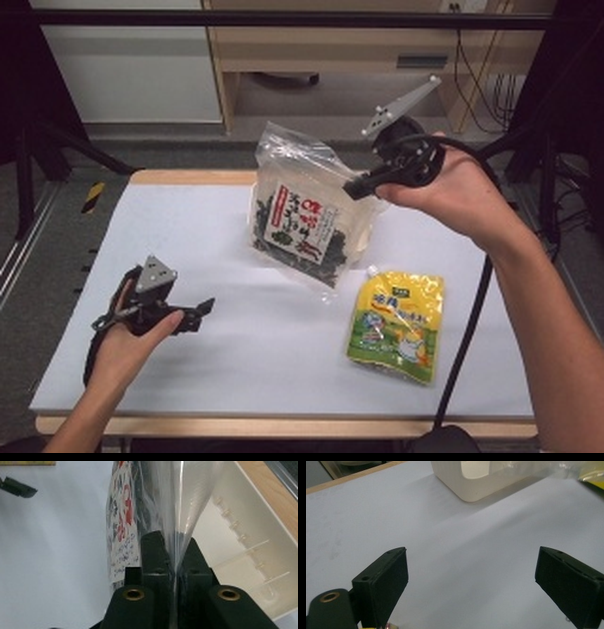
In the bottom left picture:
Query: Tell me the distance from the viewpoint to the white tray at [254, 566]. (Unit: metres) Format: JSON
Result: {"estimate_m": 0.404}
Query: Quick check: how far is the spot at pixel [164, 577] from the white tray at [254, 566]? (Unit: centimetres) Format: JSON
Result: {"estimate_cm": 35.9}
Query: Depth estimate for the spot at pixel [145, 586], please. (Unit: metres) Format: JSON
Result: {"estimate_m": 0.082}
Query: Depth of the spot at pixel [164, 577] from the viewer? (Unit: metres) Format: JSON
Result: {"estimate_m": 0.082}
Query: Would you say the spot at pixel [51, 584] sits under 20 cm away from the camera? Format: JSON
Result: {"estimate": false}
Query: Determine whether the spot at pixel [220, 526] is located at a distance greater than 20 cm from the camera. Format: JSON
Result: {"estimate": true}
